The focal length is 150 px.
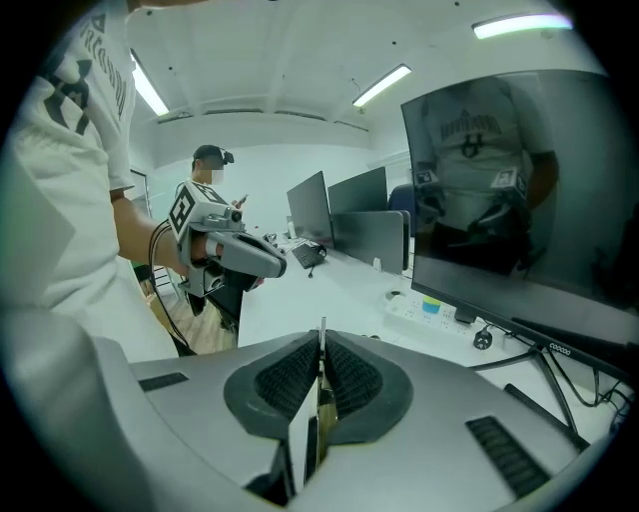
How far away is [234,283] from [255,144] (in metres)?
3.480

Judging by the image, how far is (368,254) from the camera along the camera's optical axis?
0.701 metres

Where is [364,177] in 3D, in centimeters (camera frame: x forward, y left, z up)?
(77.9, -24.2, 44.5)

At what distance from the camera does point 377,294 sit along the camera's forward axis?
486mm

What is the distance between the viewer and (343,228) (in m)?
0.836

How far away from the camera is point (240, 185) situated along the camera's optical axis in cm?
252.8

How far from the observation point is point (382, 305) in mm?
425

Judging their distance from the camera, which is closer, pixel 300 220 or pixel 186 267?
pixel 186 267

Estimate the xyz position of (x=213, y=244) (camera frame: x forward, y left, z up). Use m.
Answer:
(0.168, 0.140, 0.015)

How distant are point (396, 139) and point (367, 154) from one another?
0.883 metres

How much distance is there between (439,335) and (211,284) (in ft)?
1.475

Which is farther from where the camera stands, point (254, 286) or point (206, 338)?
point (206, 338)

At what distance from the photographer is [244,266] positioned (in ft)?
0.557

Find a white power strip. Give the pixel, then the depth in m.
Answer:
(410, 312), 0.332 m

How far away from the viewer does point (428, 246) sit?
24.3cm

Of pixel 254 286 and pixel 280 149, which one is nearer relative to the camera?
pixel 254 286

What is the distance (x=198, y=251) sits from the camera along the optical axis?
172 millimetres

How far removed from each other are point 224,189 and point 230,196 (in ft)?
0.608
